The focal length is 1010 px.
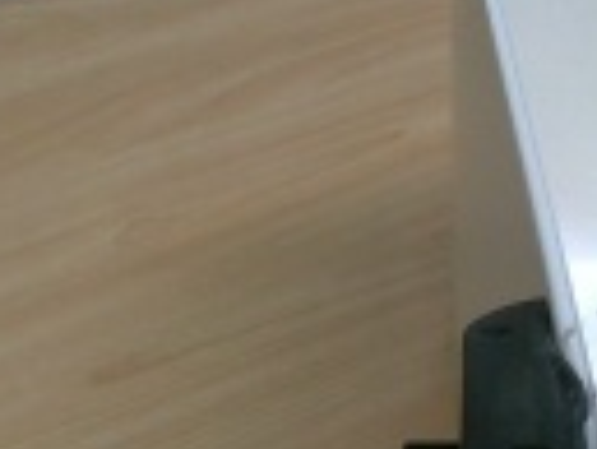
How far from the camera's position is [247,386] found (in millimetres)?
291

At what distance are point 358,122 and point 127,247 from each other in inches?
4.07

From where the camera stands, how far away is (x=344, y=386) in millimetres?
287

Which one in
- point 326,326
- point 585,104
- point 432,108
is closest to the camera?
point 585,104

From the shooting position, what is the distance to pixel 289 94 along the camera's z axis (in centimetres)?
41.4

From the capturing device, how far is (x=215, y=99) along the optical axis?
41.5 cm

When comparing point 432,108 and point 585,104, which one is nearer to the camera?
point 585,104

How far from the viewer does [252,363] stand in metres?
0.297

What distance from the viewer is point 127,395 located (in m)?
0.292

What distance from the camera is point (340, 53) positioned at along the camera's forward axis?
43.8cm

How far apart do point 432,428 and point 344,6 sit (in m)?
0.252

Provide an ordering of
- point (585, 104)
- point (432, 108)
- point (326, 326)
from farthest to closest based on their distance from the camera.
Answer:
point (432, 108) → point (326, 326) → point (585, 104)

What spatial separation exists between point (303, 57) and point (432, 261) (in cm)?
14.2

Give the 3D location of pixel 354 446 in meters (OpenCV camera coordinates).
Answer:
(0.015, 0.060, 0.268)

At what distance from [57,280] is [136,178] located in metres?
0.056

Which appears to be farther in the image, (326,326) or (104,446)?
(326,326)

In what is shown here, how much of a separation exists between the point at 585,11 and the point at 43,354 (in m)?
0.182

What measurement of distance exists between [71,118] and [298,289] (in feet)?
0.448

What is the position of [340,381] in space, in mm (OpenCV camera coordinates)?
(12, 45, 288)

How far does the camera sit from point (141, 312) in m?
0.320

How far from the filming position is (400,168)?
0.369 m

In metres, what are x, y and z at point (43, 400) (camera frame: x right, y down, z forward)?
(-0.070, 0.050, 0.294)
